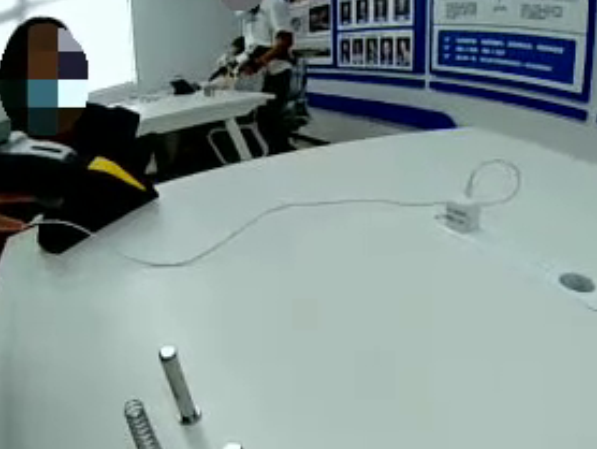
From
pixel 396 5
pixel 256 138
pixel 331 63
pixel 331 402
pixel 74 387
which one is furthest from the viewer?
pixel 331 63

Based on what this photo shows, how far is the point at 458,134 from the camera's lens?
1.121 m

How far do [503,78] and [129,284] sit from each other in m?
2.454

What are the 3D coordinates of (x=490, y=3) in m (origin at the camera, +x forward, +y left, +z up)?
(2.249, -1.019, 1.347)

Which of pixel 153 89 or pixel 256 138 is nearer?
pixel 256 138

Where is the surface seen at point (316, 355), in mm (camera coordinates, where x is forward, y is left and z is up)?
(340, -13, -101)

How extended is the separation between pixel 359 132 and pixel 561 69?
78.68 inches

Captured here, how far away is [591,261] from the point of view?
1.463 ft

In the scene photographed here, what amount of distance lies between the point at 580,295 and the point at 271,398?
316mm

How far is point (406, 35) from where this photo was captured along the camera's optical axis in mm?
2952

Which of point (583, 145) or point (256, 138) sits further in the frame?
point (256, 138)

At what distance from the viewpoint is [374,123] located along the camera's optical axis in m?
3.569

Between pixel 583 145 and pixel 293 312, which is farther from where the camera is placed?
pixel 583 145

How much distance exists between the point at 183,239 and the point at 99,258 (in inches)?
4.71

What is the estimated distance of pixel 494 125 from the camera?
2.481 metres

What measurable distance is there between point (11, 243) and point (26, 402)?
1.636 feet

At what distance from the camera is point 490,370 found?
300 mm

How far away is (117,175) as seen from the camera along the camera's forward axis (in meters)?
0.298

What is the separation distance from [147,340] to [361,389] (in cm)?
20.1

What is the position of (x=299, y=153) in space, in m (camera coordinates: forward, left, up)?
(0.968, 0.000, 0.153)

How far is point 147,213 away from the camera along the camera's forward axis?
716 millimetres

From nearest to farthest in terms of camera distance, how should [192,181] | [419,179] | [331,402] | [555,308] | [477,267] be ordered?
[331,402], [555,308], [477,267], [419,179], [192,181]

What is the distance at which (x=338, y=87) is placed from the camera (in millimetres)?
3902
